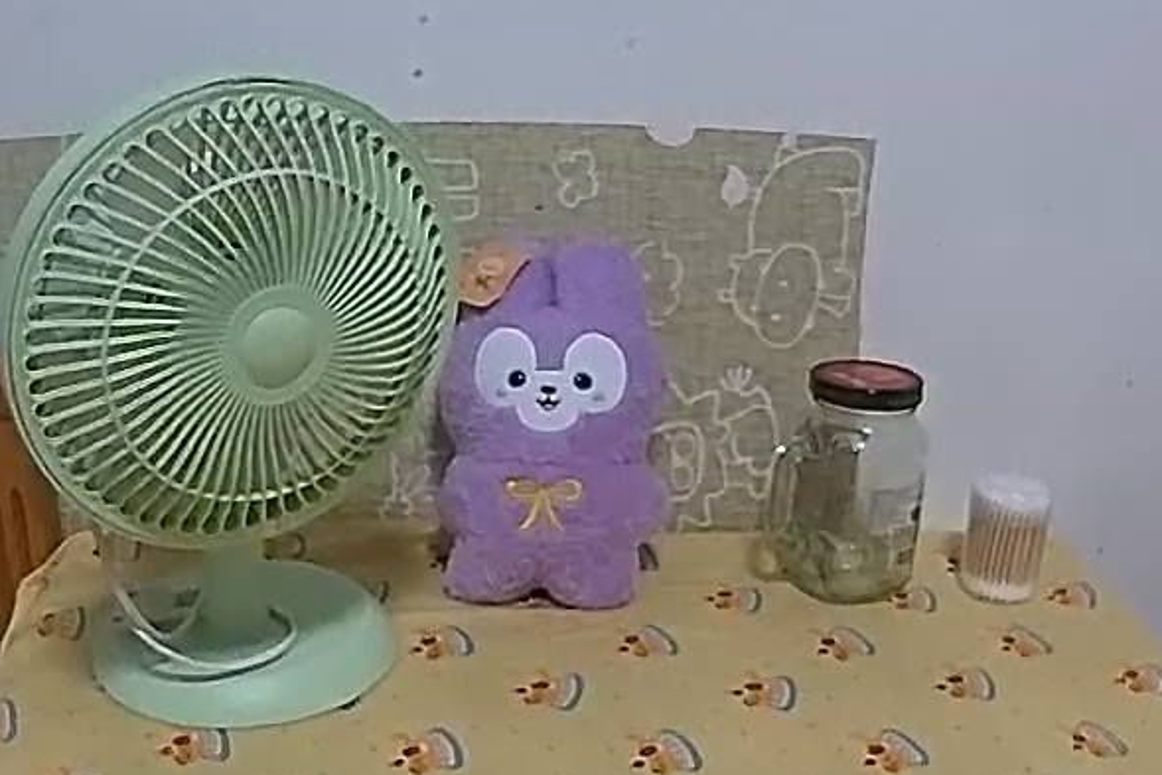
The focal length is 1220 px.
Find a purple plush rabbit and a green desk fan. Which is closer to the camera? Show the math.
Purple plush rabbit: at (555, 493), depth ≈ 72.2 cm
Green desk fan: at (225, 273), depth ≈ 50.2 cm
Compare the depths: 50.2 < 72.2
Closer to the camera: green desk fan
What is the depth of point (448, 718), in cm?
62.9
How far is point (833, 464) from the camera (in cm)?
72.5
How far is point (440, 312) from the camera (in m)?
0.584
